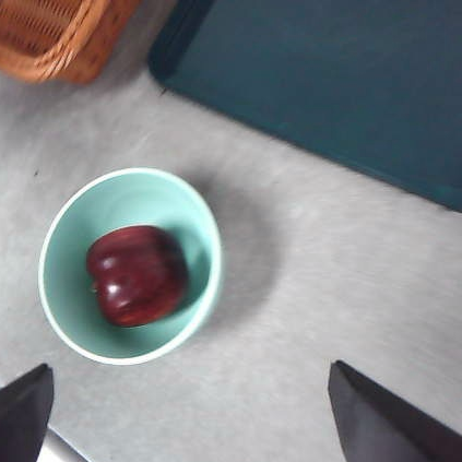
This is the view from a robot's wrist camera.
Prompt: Image-space vertical direction needed to move the dark green tray near [409, 92] onto the bowl near [137, 196]: up or down?
Response: Down.

Prompt: Which direction, right or left, gets the dark green tray near [409, 92] over to the bowl near [137, 196]?
Response: Left.

Prompt: Assess: does a 4 in forward motion of the gripper leave the fingertips short of the dark green tray near [409, 92]? Yes or no?
Response: Yes.

